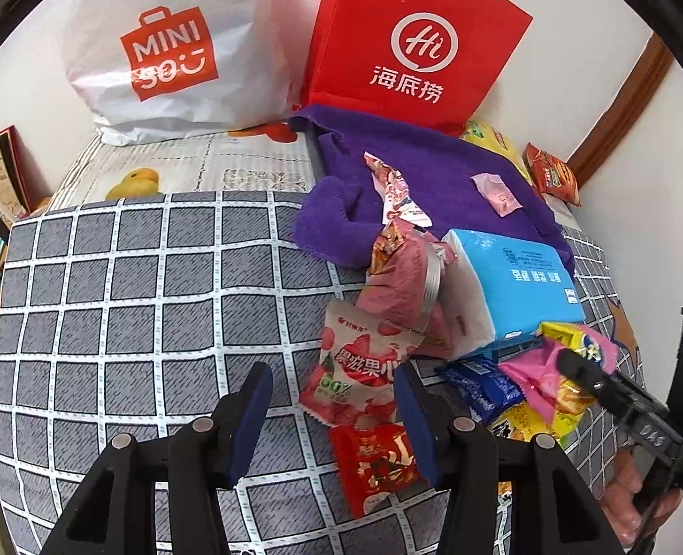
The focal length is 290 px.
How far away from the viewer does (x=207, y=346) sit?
15.8 centimetres

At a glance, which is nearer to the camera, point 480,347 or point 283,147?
point 480,347

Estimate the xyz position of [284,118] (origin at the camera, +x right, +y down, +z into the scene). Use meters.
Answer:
(-0.071, -0.205, 0.326)

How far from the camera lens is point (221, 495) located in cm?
11.2

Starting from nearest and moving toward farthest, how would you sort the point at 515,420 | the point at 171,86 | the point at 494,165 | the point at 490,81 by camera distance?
1. the point at 515,420
2. the point at 171,86
3. the point at 490,81
4. the point at 494,165

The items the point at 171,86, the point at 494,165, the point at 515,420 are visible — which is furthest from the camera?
the point at 494,165

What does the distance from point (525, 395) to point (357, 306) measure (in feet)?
0.443

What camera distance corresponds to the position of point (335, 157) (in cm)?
25.7

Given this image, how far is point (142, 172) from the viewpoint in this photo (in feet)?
0.726

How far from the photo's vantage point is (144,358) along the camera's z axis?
0.463 ft

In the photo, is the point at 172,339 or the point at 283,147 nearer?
the point at 172,339

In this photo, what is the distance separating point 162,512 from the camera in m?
0.094

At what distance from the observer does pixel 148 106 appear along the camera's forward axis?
0.210 m

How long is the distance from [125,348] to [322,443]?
13.6cm

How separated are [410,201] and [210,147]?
8.39 inches

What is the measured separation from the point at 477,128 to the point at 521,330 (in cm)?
37.5

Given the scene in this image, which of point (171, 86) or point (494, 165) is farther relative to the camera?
point (494, 165)

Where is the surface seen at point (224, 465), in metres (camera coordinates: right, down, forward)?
(-0.031, 0.049, 0.059)

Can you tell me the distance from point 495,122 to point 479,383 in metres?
0.530

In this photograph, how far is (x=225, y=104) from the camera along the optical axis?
0.249m

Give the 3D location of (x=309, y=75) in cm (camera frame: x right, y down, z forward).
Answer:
(-3.7, -25.6, 29.7)

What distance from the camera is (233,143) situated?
27.5cm

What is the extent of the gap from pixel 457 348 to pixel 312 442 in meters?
0.118
